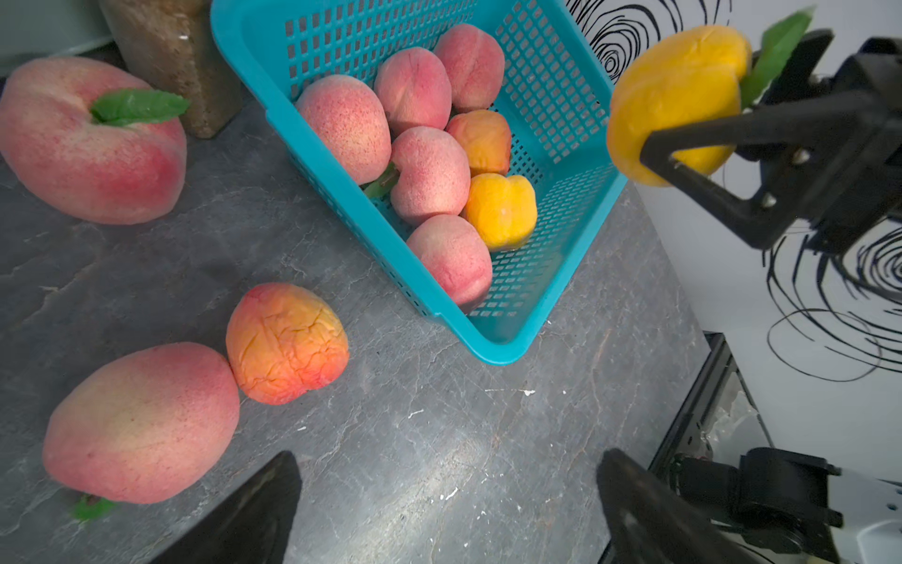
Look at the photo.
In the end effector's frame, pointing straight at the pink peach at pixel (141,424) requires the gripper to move down.
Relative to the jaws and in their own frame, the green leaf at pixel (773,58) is 15.9 centimetres right, 11.1 centimetres up and 12.2 centimetres forward.
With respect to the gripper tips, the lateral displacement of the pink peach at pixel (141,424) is 13.9 centimetres left.
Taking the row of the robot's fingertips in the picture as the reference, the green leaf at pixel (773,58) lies above it.
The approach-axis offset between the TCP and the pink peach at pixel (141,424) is 3.9 centimetres.
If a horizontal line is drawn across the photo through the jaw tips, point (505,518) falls below it.
